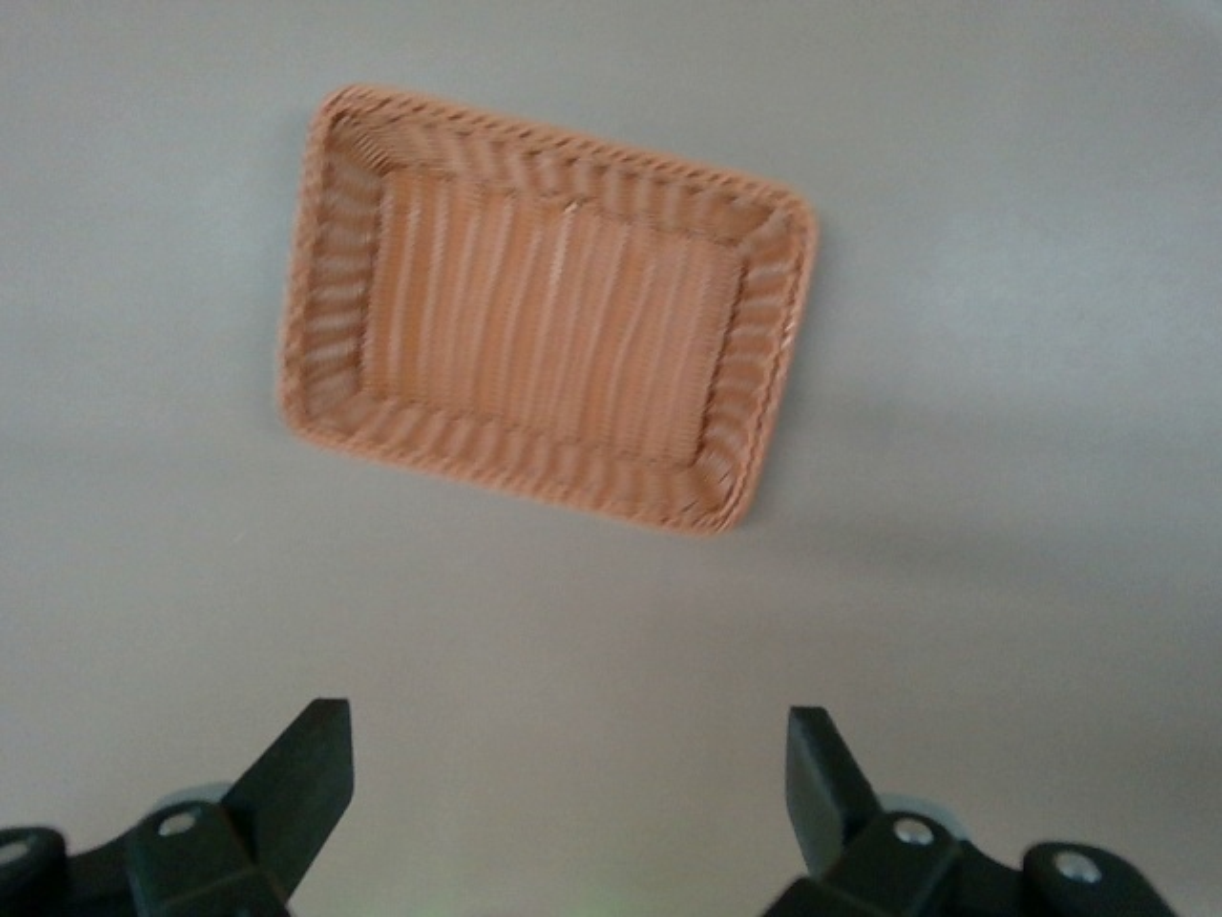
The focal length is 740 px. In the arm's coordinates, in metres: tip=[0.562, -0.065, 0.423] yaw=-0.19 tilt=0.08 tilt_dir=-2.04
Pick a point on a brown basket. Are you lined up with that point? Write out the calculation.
Brown basket: at (573, 149)
Where the gripper would land: (616, 458)
Error right in the picture ≈ -0.023 m
Error up in the picture ≈ 0.214 m
Picture right, in the arm's axes = (cos(yaw), sin(yaw)) = (cos(-0.19), sin(-0.19)) = (0.982, -0.189)
Picture up, in the arm's axes = (-sin(yaw), cos(yaw)) = (0.189, 0.982)
Move = error right * picture right + error up * picture up = -0.023 * (0.982, -0.189) + 0.214 * (0.189, 0.982) = (0.018, 0.214) m
Target = tip + move = (0.562, -0.065) + (0.018, 0.214) = (0.580, 0.149) m
Distance to move = sqrt(0.018^2 + 0.214^2) = 0.215 m
Lined up (within 0.02 m)? 0.215 >= 0.02, so no
